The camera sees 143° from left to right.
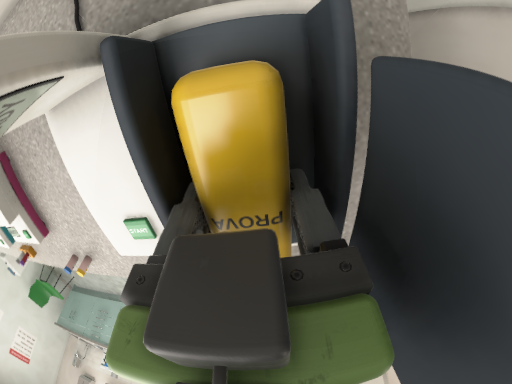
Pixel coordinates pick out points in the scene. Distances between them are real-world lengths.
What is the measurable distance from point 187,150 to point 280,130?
5.0 centimetres

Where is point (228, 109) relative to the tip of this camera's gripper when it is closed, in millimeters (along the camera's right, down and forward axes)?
(-6, -37, -69)

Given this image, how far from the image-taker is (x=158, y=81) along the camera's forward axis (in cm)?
11.8

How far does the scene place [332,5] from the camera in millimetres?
62

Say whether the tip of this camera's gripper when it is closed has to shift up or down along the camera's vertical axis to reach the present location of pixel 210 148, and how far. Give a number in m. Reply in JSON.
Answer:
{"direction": "up", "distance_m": 0.020}

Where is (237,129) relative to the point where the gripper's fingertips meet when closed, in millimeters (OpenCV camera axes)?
(-2, -29, -63)

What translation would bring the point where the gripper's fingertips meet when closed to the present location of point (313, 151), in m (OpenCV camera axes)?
(0.054, -0.032, 0.003)

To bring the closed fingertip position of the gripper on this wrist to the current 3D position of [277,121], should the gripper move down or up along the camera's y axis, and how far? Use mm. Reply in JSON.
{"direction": "up", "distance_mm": 33}

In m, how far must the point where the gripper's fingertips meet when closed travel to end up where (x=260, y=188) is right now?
0.04

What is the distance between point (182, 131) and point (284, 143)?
0.177ft

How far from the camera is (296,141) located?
0.16 m

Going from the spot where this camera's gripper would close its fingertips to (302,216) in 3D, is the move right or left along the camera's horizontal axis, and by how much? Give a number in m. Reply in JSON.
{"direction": "right", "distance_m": 0.031}

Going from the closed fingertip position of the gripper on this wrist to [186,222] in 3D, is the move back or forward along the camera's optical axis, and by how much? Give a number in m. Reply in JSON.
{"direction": "back", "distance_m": 0.046}

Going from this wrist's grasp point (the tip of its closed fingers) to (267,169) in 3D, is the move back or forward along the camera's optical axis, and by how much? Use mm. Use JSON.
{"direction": "back", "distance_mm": 50}

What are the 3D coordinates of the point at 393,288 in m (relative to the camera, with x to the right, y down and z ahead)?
(0.071, 0.050, 0.080)

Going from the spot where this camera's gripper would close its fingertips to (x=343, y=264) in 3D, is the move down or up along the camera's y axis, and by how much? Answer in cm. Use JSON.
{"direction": "down", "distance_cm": 2.7}

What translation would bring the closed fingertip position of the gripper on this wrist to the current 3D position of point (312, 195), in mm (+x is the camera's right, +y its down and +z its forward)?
(40, 4, -41)

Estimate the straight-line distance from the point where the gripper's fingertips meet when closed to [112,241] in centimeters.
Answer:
22.6

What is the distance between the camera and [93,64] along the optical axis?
0.08 m

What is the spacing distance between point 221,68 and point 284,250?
0.13m
